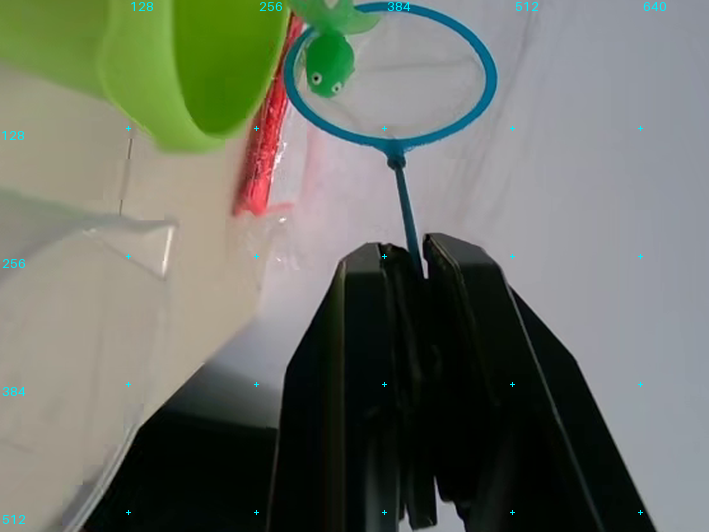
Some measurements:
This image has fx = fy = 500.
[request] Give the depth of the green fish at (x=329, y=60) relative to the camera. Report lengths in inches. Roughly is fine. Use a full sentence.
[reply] Along the camera's viewing axis, the green fish at (x=329, y=60) is 7 inches out.
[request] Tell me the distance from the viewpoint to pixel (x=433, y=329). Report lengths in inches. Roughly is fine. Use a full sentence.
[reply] From the viewpoint of this photo, pixel (x=433, y=329) is 3 inches away.
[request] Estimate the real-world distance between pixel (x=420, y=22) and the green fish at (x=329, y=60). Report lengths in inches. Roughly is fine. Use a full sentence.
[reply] In the real scene, pixel (x=420, y=22) and the green fish at (x=329, y=60) are separated by 2 inches, point to point.
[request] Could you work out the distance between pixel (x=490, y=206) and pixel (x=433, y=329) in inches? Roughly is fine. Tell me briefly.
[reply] distance from pixel (x=490, y=206) to pixel (x=433, y=329) is roughly 25 inches
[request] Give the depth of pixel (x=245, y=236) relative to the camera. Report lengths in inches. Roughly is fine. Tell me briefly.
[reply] Along the camera's viewing axis, pixel (x=245, y=236) is 22 inches out.
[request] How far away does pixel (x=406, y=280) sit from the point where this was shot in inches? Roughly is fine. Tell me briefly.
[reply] In camera coordinates, pixel (x=406, y=280) has a depth of 3 inches.
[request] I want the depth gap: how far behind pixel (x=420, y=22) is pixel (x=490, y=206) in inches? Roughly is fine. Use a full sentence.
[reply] The camera's distance to pixel (x=490, y=206) is greater than its distance to pixel (x=420, y=22) by 19 inches.
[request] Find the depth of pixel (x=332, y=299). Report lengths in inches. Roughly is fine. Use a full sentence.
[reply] The estimated depth of pixel (x=332, y=299) from the camera is 3 inches.
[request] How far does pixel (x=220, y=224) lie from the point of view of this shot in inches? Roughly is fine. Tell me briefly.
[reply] Pixel (x=220, y=224) sits 19 inches from the camera.
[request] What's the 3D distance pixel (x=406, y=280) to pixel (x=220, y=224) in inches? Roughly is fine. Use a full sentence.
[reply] The actual distance between pixel (x=406, y=280) and pixel (x=220, y=224) is close to 17 inches.
